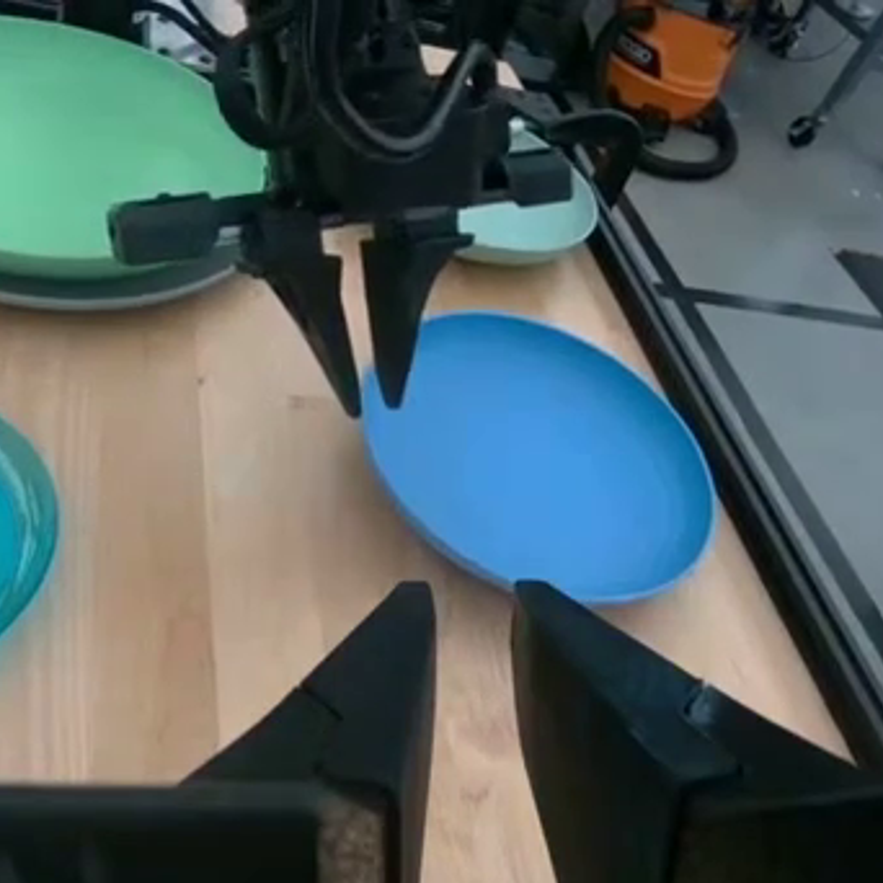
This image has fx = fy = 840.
remaining TCP advance to the blue plate seen at <535, 453> (m) ... 0.341
the blue plate seen at <535, 453> lateral displacement relative to the gripper (m; positive means right) ... +0.070
